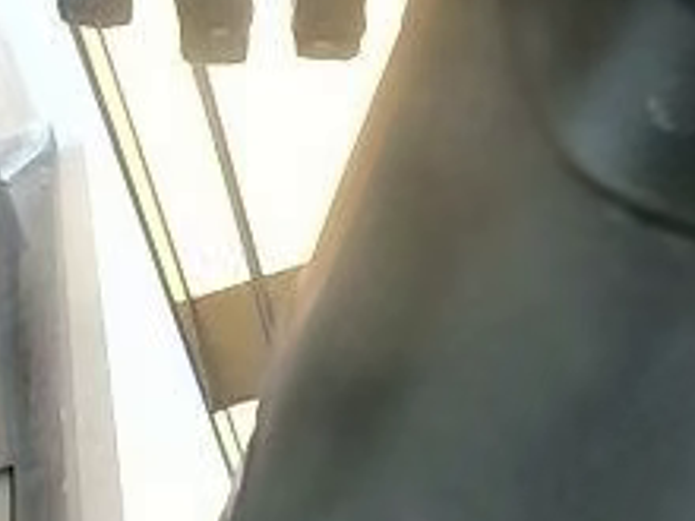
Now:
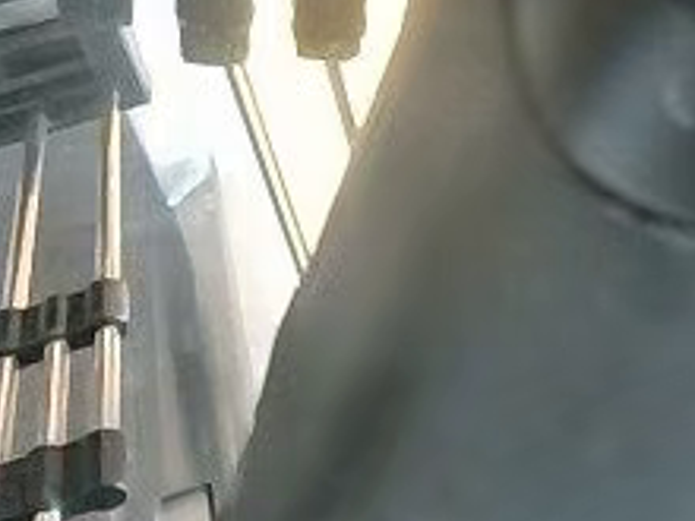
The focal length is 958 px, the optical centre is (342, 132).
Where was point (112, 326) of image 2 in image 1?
out of view
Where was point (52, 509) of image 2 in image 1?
out of view
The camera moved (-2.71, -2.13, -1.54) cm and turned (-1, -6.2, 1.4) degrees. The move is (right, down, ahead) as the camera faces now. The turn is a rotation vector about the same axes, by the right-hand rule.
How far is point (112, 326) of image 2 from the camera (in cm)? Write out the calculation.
In image 1: out of view, so can't triangulate
Depth by eye ≈ 32.6 cm
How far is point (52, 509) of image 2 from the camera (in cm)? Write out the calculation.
In image 1: out of view, so can't triangulate
Depth by eye ≈ 27.2 cm
